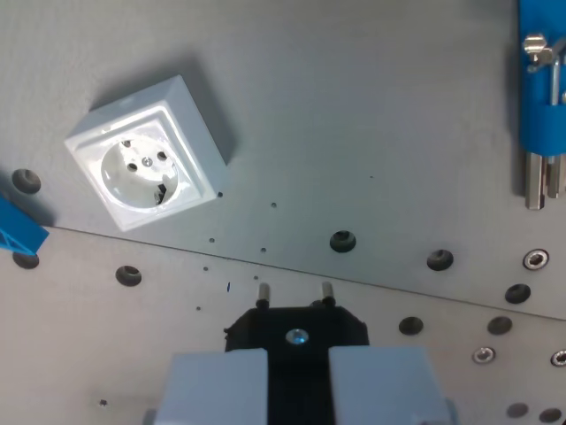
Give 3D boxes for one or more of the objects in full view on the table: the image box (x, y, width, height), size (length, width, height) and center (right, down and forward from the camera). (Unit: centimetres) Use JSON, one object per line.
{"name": "white power socket", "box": [65, 76, 162, 155], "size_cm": [6.3, 6.2, 5.3], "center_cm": [-7.5, -3.6, 31.0]}

